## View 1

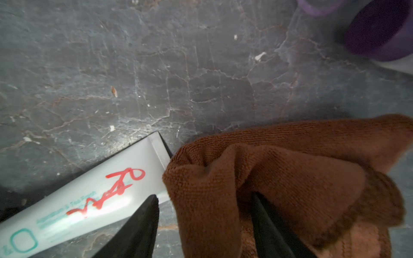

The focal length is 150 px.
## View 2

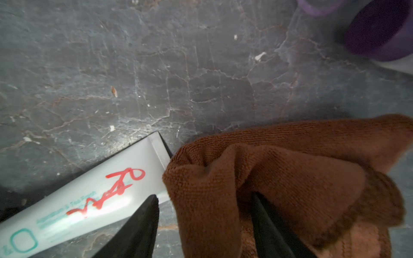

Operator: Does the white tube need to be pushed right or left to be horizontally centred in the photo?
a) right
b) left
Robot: a
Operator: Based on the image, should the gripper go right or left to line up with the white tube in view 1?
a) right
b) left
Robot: b
